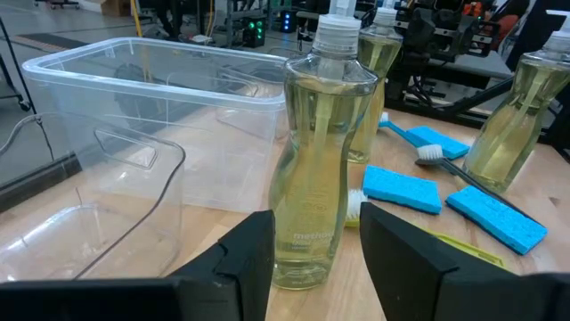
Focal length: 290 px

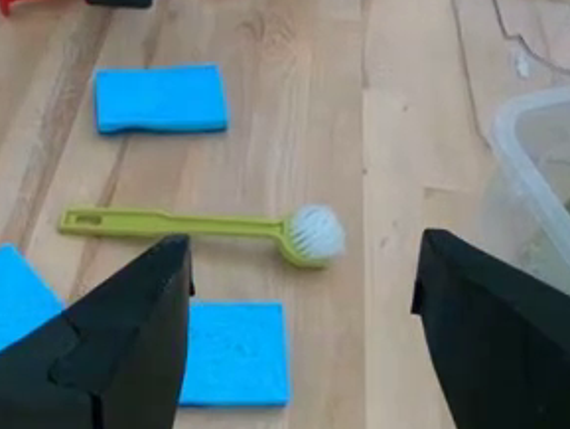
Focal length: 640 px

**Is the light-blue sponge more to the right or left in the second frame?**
left

